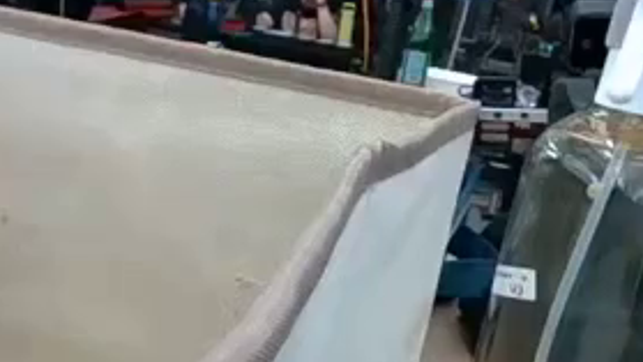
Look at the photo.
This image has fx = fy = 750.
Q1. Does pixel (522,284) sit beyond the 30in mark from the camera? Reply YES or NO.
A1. NO

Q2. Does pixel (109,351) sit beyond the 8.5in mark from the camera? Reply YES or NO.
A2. YES

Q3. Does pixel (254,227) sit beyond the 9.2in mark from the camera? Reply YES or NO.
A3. YES

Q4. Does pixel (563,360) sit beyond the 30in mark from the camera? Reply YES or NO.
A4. NO

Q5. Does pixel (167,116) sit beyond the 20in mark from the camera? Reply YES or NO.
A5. NO

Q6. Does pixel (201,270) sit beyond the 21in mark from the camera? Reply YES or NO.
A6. NO

